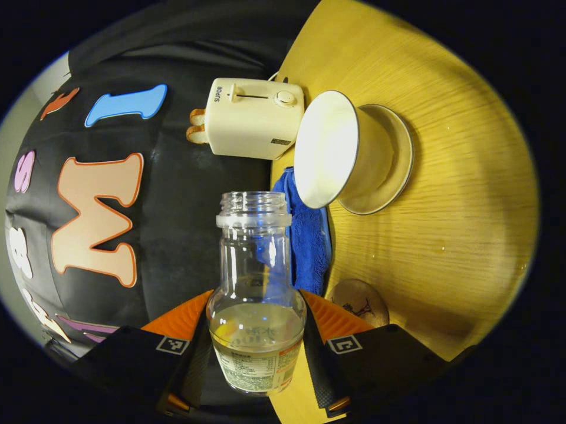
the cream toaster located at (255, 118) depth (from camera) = 9.4 inches
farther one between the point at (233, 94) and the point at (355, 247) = The point at (233, 94)
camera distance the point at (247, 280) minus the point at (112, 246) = -8.8 inches
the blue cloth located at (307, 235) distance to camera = 9.4 inches
